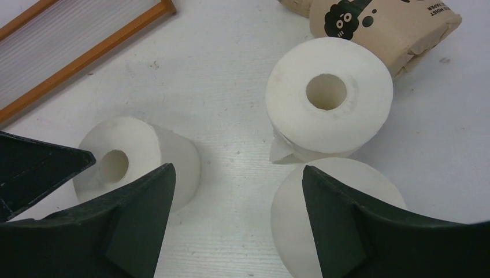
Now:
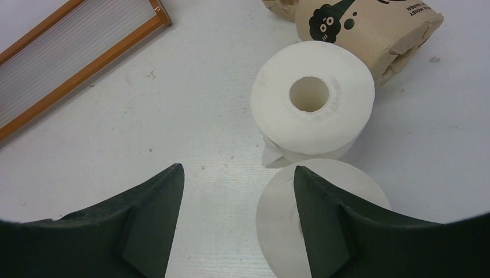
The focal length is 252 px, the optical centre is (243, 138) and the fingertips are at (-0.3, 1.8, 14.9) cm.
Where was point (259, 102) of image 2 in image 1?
[275, 98]
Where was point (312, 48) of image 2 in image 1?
[331, 45]
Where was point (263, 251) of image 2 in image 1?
[276, 246]
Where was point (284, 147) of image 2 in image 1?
[299, 145]
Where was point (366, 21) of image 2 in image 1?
[385, 19]
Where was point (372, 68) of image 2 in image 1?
[390, 67]
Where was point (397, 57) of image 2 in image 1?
[413, 57]
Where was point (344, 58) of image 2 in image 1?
[363, 56]
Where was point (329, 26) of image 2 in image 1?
[346, 22]
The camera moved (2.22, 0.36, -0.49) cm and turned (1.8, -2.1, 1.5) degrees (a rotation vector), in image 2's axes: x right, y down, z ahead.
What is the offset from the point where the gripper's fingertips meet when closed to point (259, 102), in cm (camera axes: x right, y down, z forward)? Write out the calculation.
In image 1: (275, 98)
Lens distortion: small
With the camera's turn undone = (275, 98) rotated by (-1.8, 2.1, -1.5) degrees = (283, 105)
Disparity in x = 283 - 259 = 24 px
Pixels from centre = 283 - 243 = 40 px
Depth = (focal length * move right - pixels from centre * move ahead) / disparity = (252 * 2.22 - 40 * (-0.49)) / 24 = (559.44 - (-19.6)) / 24 = 579.04 / 24 = 24.1 cm
Right of the camera = (x - centre x) * depth / focal length = (259 - 243) * 24.1 / 252 = 1.5 cm
Down from the camera = (y - centre y) * depth / focal length = (102 - 138) * 24.1 / 252 = -3.4 cm
From the fingertips = (right, down, depth) - fingertips = (1.5, -3.4, 24.1) - (-0.3, 1.8, 14.9) = (1.8, -5.2, 9.2) cm
Would closing now pinch that exact spot? no
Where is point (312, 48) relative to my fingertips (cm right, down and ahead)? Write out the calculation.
In image 1: (331, 45)
Lens distortion: small
With the camera's turn undone = (331, 45) rotated by (-1.8, 2.1, -1.5) degrees = (338, 50)
Disparity in x = 338 - 312 = 26 px
Pixels from centre = 338 - 243 = 95 px
Depth = (focal length * move right - pixels from centre * move ahead) / disparity = (252 * 2.22 - 95 * (-0.49)) / 26 = (559.44 - (-46.55)) / 26 = 605.99 / 26 = 23.3 cm
Right of the camera = (x - centre x) * depth / focal length = (312 - 243) * 23.3 / 252 = 6.4 cm
Down from the camera = (y - centre y) * depth / focal length = (48 - 138) * 23.3 / 252 = -8.3 cm
From the fingertips = (right, down, depth) - fingertips = (6.4, -8.3, 23.3) - (-0.3, 1.8, 14.9) = (6.7, -10.1, 8.4) cm
Would closing now pinch that exact spot? no
